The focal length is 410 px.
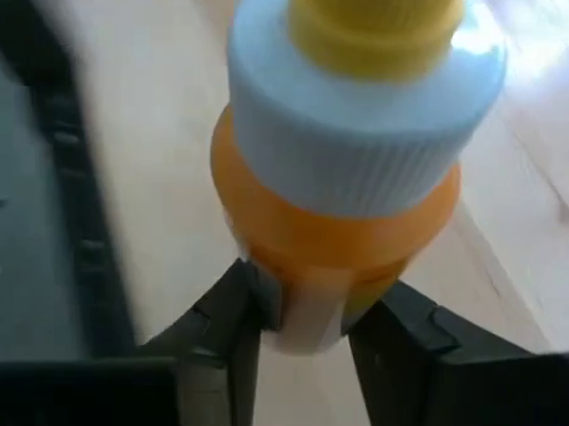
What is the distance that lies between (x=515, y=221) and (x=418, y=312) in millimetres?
122

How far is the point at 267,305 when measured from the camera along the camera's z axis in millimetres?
78

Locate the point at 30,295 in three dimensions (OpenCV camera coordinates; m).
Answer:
(-0.089, 0.029, 0.138)

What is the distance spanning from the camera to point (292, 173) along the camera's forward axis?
4.5 cm

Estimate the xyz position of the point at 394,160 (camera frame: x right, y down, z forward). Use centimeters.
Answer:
(1.1, -0.5, 4.0)

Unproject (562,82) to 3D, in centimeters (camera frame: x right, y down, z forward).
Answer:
(14.2, -6.7, 21.0)

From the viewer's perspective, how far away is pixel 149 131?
0.172 metres

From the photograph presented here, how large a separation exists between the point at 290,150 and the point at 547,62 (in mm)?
232

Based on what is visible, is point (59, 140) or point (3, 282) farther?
point (59, 140)

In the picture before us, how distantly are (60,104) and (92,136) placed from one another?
2.3 centimetres

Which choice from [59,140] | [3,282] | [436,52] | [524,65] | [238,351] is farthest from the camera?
[524,65]

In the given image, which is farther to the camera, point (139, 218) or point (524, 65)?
point (524, 65)

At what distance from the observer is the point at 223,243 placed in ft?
0.509

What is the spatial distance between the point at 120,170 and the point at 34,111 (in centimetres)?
4.8

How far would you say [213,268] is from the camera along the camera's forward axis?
151 millimetres

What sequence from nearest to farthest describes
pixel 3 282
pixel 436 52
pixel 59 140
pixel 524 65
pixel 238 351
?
pixel 436 52 < pixel 238 351 < pixel 3 282 < pixel 59 140 < pixel 524 65

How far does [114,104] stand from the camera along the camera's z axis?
176 millimetres

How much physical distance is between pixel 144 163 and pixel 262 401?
0.334 feet

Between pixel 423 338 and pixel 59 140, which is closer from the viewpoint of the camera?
pixel 423 338

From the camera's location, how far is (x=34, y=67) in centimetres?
15.9

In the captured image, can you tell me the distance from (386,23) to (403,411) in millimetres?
66

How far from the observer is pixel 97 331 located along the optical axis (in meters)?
0.136

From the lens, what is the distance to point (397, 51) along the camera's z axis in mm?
36
